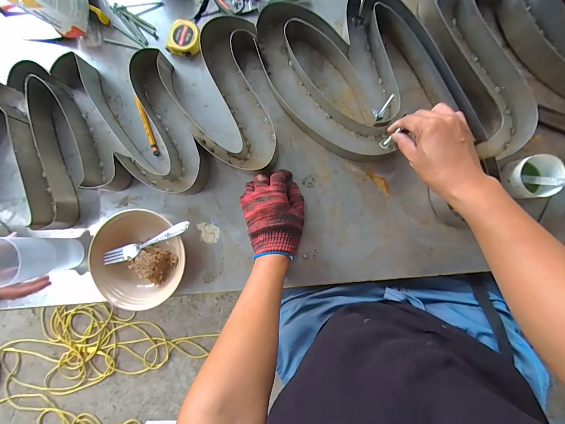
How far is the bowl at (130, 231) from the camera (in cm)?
50.5
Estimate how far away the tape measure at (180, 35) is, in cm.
53.8
